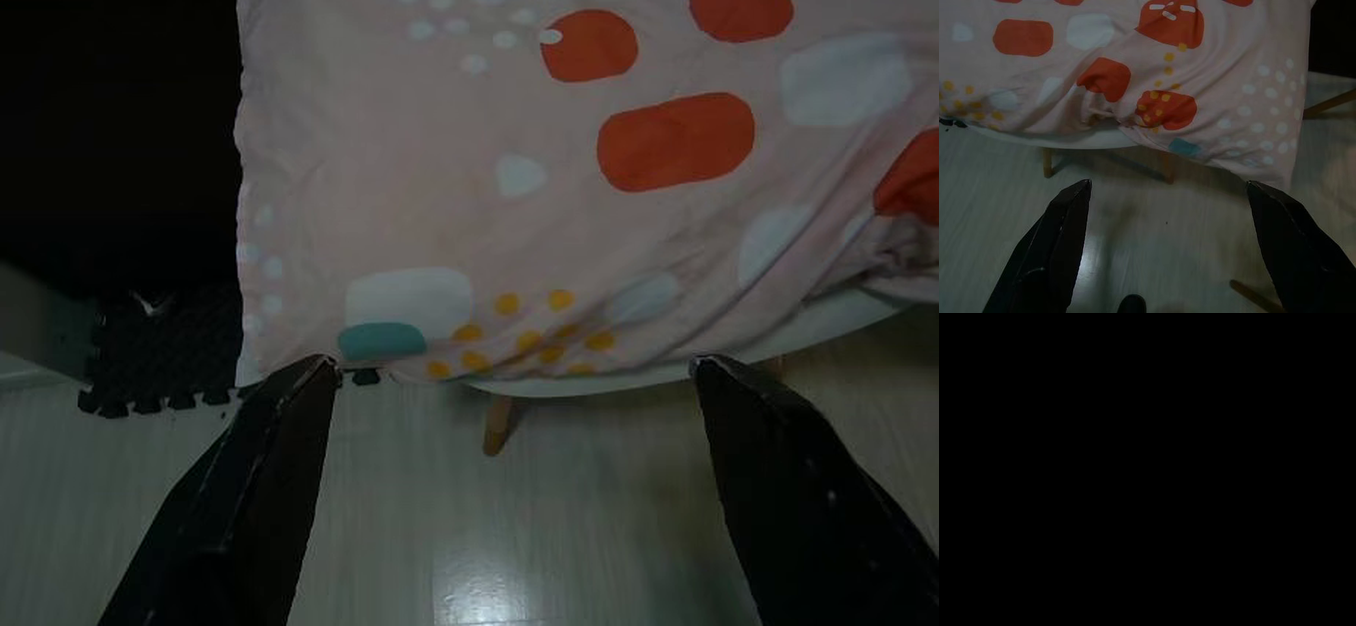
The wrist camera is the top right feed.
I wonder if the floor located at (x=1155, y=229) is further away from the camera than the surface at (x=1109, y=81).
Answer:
yes
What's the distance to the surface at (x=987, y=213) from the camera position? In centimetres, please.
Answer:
78.9 cm
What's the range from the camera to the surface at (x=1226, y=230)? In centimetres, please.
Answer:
74.9 cm
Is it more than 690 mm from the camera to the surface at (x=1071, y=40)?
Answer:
no
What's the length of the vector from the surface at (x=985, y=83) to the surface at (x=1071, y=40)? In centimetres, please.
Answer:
12.8 cm
